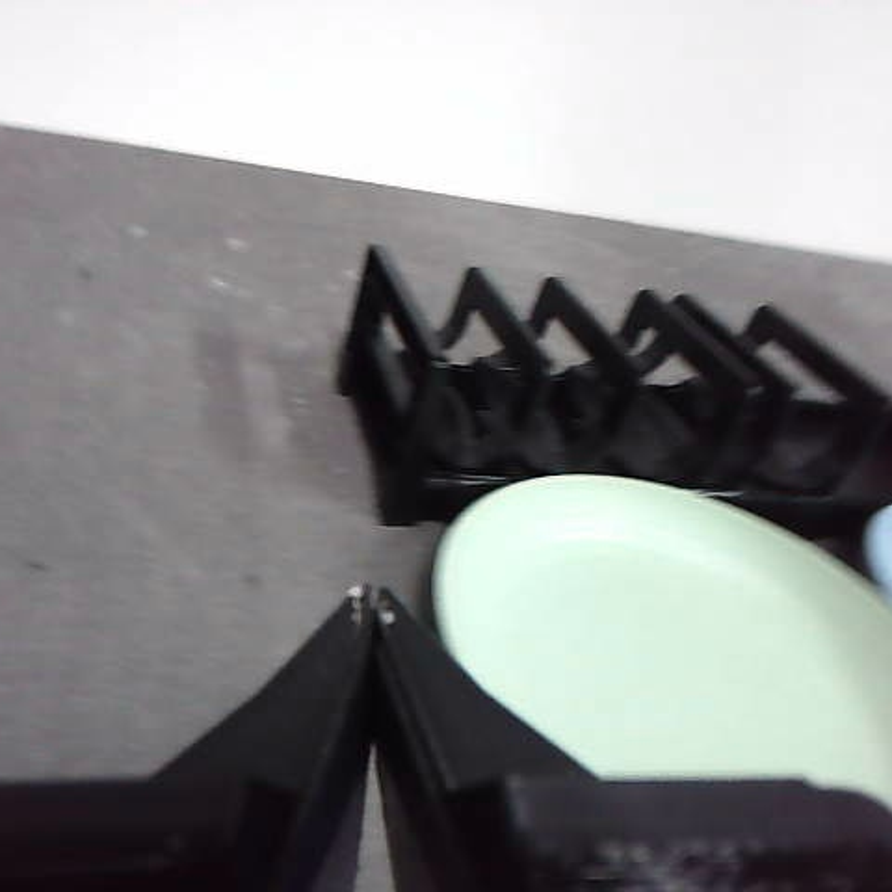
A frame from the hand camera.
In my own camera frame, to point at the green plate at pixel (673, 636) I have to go down.
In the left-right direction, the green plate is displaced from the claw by 12 centimetres right.
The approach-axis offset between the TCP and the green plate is 17 centimetres.
